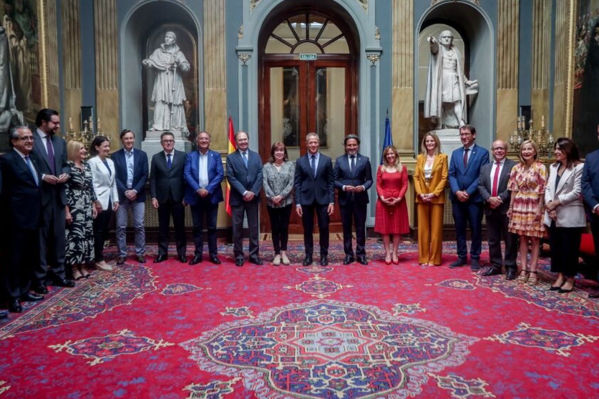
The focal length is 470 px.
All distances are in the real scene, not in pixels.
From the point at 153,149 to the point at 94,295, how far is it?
347 cm

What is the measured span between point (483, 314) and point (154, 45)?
7.11m

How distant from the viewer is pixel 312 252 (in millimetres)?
6093

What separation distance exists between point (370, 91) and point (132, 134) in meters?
3.91

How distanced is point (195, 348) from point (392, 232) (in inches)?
132

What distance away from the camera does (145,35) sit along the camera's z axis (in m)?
8.35

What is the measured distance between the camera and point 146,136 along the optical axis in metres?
7.94

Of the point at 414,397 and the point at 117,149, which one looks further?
the point at 117,149

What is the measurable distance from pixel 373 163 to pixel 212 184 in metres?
3.05

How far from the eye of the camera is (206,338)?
357 centimetres

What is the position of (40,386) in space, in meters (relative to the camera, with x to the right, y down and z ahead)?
(-1.54, 1.11, 2.86)

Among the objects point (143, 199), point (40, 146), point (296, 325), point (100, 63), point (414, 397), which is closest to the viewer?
point (414, 397)

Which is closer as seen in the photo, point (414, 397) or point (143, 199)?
point (414, 397)

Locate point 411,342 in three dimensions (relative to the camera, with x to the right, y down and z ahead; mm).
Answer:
(825, 1051, 3472)

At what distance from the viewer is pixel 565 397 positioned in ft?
8.76

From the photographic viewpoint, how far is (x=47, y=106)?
6.60 metres

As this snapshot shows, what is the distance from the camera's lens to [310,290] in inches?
191

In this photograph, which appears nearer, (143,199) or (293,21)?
(143,199)

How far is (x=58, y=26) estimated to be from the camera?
7.16m

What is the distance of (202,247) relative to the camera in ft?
20.3

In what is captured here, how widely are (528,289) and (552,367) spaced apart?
1.98m

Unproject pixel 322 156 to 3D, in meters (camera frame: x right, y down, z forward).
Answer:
(0.30, -0.56, 6.04)

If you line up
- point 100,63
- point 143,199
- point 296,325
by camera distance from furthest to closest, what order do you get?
1. point 100,63
2. point 143,199
3. point 296,325
